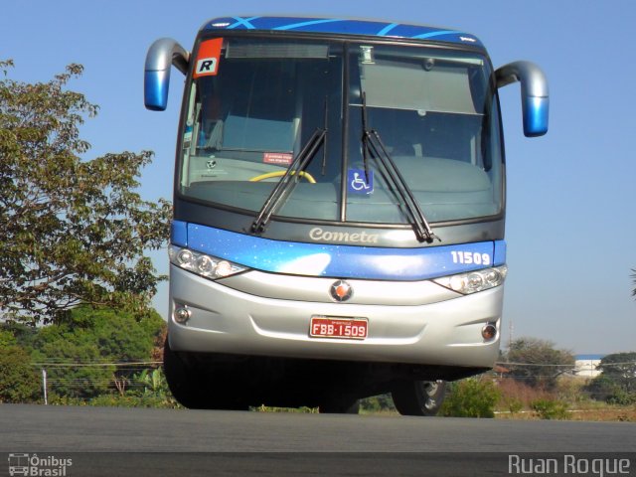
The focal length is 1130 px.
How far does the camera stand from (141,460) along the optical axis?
143 inches

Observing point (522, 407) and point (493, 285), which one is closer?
point (493, 285)

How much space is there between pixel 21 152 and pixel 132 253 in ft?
10.8

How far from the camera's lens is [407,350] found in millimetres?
8156

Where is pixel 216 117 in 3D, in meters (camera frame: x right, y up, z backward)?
(-0.78, 0.92, -8.62)

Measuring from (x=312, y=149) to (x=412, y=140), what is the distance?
0.80 metres

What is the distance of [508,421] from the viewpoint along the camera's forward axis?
7387 millimetres

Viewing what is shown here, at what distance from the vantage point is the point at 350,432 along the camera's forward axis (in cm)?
532

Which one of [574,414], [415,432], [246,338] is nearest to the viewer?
[415,432]

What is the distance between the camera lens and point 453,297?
8234 mm

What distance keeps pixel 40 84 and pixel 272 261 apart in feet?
61.2

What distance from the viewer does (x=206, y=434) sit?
4.93 meters

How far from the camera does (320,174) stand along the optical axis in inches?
330

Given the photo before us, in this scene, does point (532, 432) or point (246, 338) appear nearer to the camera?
point (532, 432)

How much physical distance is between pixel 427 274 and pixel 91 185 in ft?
56.7

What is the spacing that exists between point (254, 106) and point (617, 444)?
459cm

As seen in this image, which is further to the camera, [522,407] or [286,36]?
[522,407]

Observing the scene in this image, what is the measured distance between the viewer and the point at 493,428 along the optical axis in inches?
241

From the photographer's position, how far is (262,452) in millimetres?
4023

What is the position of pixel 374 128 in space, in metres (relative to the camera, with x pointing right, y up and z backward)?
(0.43, 0.83, -8.59)

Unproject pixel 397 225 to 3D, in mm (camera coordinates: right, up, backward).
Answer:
(577, 98, -8273)

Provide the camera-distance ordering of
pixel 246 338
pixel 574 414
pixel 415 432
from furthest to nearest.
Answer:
pixel 574 414
pixel 246 338
pixel 415 432

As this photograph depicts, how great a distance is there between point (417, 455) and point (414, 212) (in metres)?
4.34
